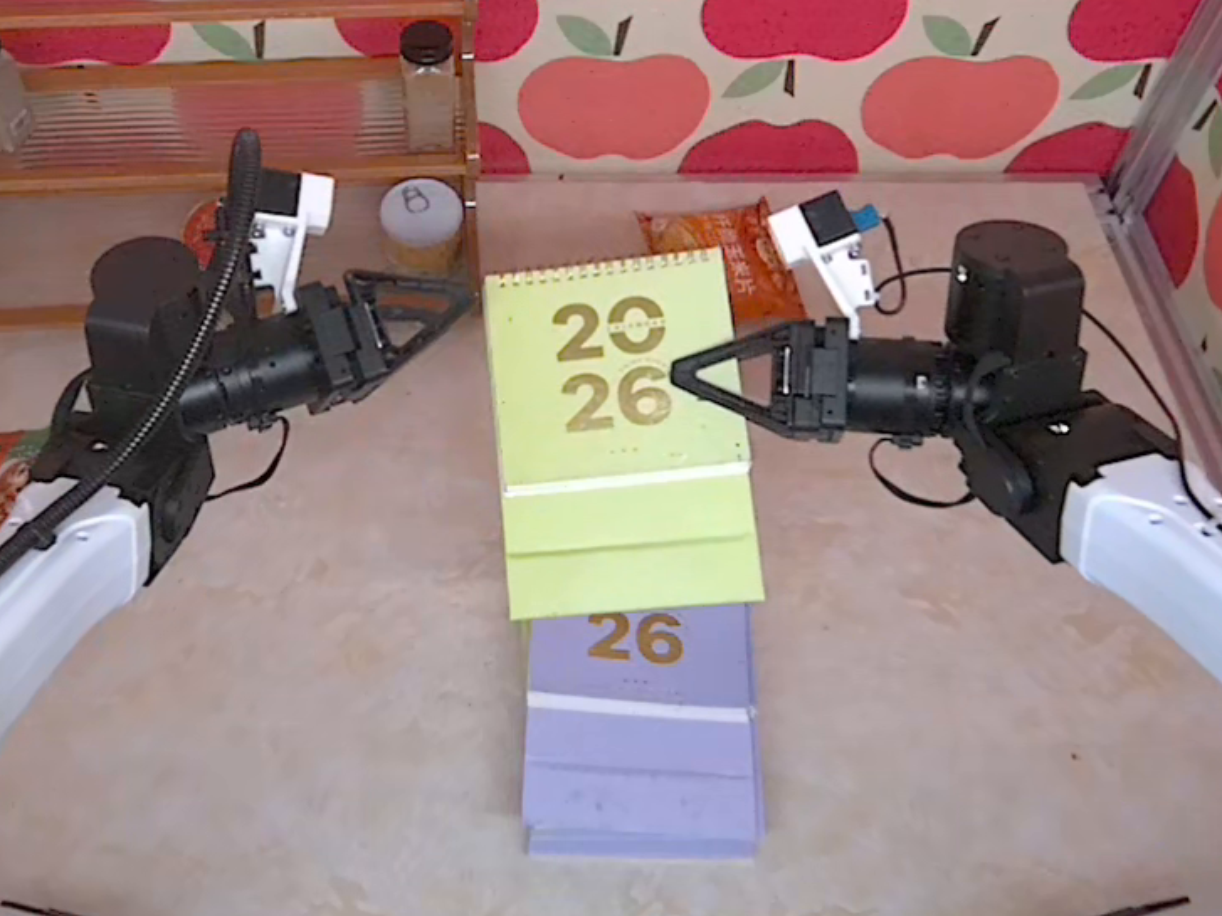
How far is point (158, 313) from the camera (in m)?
0.626
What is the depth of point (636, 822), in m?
0.792
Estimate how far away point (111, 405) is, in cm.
66.4
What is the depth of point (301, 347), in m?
0.711
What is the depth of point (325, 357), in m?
0.692
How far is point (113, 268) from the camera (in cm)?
64.9
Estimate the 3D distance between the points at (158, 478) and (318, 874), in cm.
35.7
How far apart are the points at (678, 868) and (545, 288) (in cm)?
40.1
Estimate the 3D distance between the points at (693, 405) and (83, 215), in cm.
70.1
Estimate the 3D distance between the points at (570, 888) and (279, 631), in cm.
28.0
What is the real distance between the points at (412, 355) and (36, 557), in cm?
23.9
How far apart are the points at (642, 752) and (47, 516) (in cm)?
44.6
